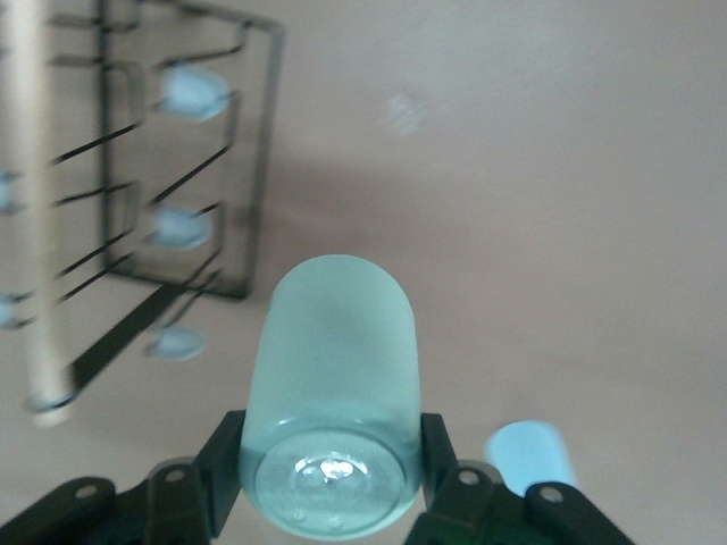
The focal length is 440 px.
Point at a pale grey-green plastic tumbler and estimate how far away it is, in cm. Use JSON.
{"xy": [332, 453], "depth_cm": 12.2}
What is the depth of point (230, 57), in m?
0.330
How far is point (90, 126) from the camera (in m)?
0.351
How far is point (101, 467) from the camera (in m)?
0.490
